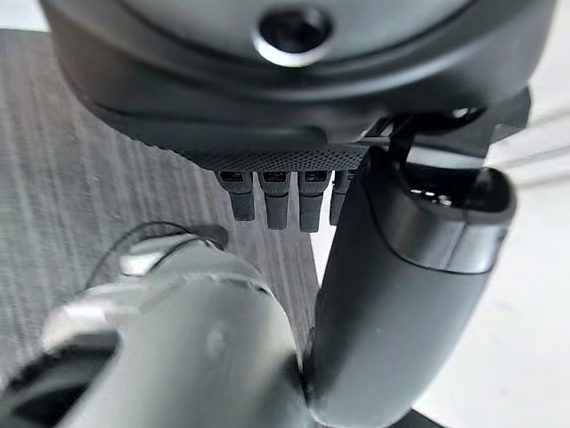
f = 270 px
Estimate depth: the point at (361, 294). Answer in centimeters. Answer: around 6.6 centimeters
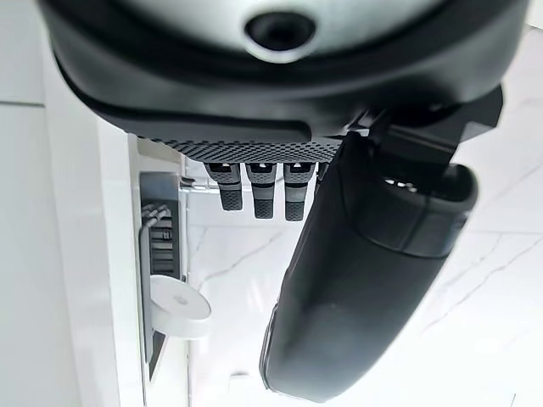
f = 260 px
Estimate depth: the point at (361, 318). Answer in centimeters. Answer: around 7.5 centimeters
